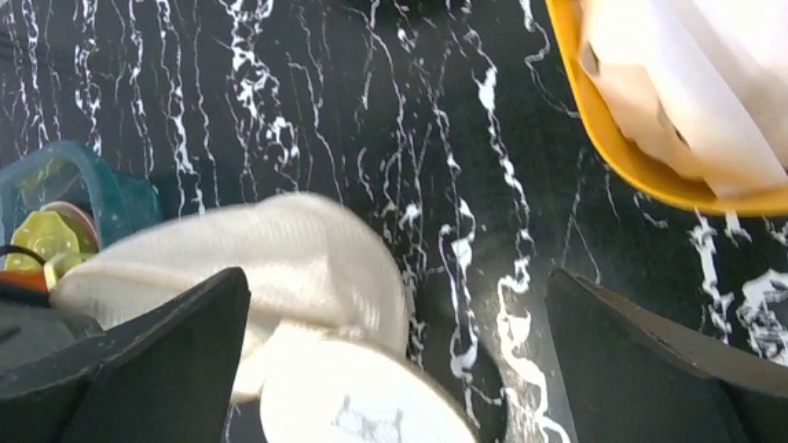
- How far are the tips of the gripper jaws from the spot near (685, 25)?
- 15.9cm in a straight line.
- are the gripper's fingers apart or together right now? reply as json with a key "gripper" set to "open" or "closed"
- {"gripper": "open"}
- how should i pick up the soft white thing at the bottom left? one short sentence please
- pinch a raised fold gently and lift it slowly so it doesn't snag.
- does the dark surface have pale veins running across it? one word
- yes
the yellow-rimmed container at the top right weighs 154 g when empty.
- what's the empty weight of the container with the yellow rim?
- 154 g
